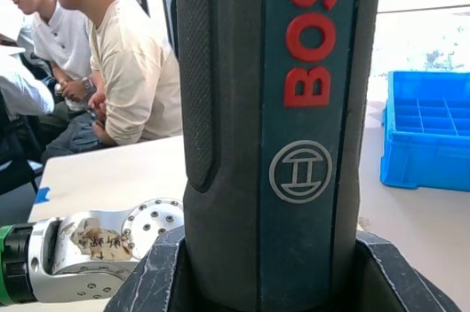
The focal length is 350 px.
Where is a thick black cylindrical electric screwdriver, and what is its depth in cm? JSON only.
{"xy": [274, 56], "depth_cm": 5.6}
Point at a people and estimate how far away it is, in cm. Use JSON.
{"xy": [59, 28], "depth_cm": 140.3}
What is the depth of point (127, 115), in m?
0.992
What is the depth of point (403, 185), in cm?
44.7
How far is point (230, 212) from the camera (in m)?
0.063
